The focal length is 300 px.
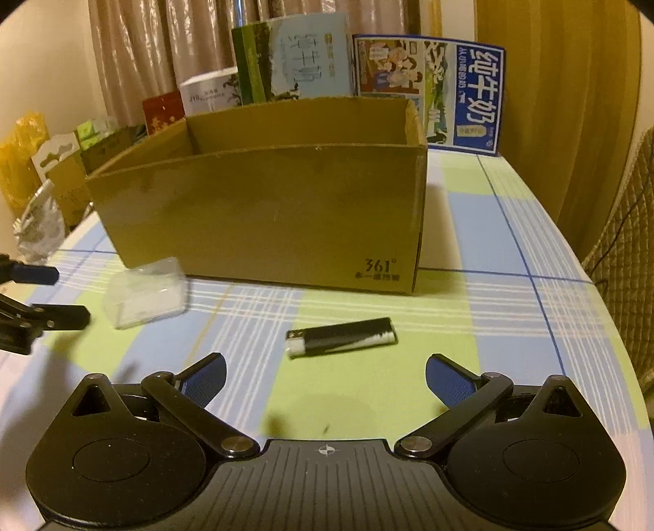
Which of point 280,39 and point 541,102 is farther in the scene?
point 541,102

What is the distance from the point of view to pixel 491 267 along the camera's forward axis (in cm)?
27.7

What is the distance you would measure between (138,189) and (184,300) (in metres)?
0.117

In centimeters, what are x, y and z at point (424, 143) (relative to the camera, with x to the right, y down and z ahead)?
(6.3, -9.0, 17.7)

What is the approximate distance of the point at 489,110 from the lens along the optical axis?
0.444m

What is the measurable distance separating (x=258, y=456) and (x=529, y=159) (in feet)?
2.605

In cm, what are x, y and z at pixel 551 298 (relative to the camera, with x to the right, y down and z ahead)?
(21.7, 1.6, 23.8)

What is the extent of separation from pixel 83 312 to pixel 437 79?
1.989 feet

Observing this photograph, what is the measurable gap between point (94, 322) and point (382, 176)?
32.3 centimetres

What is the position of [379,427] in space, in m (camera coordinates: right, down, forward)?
(0.033, 0.092, 0.176)

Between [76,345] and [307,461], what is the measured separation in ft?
1.059

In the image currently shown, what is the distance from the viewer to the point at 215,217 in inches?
9.40

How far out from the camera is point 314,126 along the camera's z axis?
367 millimetres

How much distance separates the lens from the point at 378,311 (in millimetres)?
251

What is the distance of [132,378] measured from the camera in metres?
0.211

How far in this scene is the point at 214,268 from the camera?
0.933ft

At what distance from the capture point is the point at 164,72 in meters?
1.161

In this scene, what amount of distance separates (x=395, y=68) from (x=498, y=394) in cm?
56.5

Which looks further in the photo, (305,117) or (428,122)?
(428,122)

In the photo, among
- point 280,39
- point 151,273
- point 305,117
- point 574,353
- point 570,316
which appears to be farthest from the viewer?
point 280,39

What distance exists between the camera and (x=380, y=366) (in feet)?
0.693

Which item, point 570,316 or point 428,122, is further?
point 428,122

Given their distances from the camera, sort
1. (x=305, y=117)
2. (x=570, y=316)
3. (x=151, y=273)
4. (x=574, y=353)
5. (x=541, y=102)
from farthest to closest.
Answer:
(x=541, y=102) > (x=305, y=117) > (x=151, y=273) > (x=570, y=316) > (x=574, y=353)
